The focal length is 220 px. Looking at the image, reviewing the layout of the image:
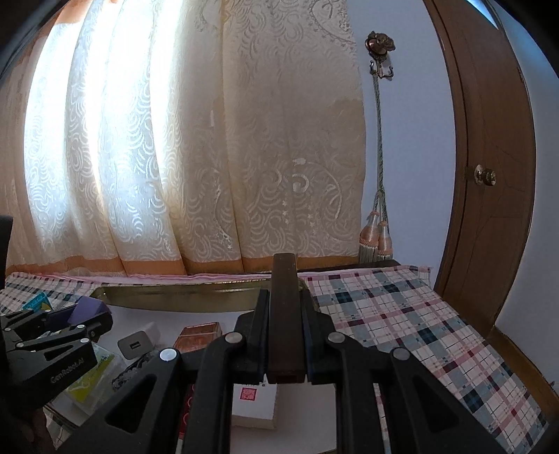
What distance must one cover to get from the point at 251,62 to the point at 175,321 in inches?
14.29

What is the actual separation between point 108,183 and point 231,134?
0.750ft

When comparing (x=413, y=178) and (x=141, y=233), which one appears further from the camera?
(x=413, y=178)

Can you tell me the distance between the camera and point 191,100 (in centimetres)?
24.2

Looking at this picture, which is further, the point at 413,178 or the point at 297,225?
the point at 413,178

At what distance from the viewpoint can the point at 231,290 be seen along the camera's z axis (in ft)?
0.82

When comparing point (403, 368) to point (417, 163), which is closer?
point (403, 368)

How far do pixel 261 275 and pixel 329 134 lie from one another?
0.823 feet

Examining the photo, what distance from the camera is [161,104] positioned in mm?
251

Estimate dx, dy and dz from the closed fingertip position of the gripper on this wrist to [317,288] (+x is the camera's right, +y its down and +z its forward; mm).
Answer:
(53, 36, 186)

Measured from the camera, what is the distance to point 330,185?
0.32 meters

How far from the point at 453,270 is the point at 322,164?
561 mm

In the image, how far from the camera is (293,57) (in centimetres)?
22.3

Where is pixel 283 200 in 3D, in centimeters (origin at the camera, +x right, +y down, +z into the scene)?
(0.2, -5.9, 31.6)

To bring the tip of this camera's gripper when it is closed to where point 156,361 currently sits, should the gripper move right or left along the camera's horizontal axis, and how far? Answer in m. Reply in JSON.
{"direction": "left", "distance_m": 0.045}

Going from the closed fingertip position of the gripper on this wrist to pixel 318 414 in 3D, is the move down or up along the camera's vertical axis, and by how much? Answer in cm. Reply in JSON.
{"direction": "down", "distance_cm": 10.1}

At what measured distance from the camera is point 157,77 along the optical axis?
22.7cm

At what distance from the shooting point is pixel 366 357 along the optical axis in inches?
2.50

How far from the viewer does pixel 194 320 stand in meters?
0.24

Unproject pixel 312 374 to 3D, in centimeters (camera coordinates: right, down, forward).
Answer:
(1.0, 4.5, 6.2)

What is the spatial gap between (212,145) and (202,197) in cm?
7.9

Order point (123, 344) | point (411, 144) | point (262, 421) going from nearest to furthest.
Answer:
point (262, 421)
point (123, 344)
point (411, 144)

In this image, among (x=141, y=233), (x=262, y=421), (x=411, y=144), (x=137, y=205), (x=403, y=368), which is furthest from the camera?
(x=411, y=144)

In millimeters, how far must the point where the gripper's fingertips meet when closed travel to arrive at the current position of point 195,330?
131

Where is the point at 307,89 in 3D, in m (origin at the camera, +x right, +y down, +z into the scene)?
(0.036, -0.215, 0.248)

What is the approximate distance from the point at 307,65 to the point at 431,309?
39.2 centimetres

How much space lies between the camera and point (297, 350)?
0.08m
